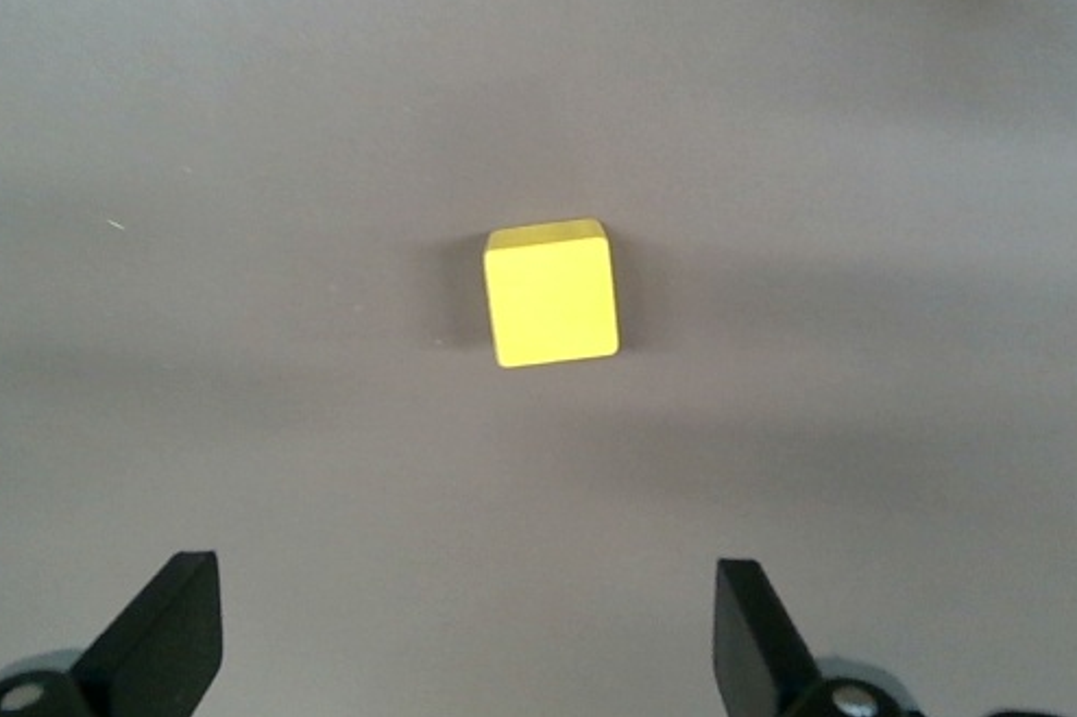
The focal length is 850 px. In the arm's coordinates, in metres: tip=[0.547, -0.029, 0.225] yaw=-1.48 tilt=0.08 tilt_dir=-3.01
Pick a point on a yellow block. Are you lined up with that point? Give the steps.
Yellow block: pixel (550, 295)
Going straight down, the gripper lands at: (498, 333)
Error right in the image ≈ 0.022 m
Error up in the image ≈ 0.016 m
Image right, in the arm's axes = (cos(yaw), sin(yaw)) = (cos(-1.48), sin(-1.48)) = (0.091, -0.996)
Image up, in the arm's axes = (-sin(yaw), cos(yaw)) = (0.996, 0.091)
Move = error right · image right + error up · image up = 0.022 · (0.091, -0.996) + 0.016 · (0.996, 0.091) = (0.018, -0.020) m
Goal = tip + move = (0.547, -0.029) + (0.018, -0.020) = (0.565, -0.049) m
Length of the move = √(0.018² + (-0.020)²) = 0.027 m
Lined up (within 0.02 m)? 0.027 ≥ 0.02, so no
